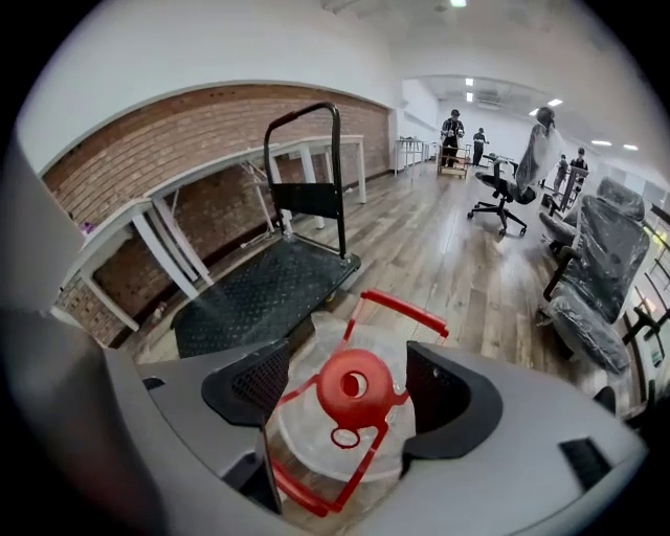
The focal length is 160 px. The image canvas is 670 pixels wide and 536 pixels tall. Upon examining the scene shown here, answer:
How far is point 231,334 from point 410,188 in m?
2.631

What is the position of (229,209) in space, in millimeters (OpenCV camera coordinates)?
(-999, -502, 1170)

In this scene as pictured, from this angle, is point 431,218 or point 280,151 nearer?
point 280,151

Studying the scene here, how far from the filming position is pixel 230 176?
106.3cm

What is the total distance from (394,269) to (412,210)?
96.5cm

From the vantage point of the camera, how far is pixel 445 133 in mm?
2443

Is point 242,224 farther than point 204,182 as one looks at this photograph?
Yes

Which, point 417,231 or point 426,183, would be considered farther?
point 426,183

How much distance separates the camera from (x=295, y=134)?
4.419 ft

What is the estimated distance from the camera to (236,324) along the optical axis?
0.532 meters

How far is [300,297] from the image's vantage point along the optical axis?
1.994 ft

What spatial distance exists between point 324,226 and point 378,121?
2.596m

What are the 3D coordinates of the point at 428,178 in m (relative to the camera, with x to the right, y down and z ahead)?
(1.696, -1.757, 2.672)

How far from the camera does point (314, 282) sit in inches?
26.20

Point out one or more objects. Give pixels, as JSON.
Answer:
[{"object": "cap", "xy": [351, 386]}]

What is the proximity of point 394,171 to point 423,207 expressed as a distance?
219.1cm

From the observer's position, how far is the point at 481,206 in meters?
1.472

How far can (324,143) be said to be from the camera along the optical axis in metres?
1.046
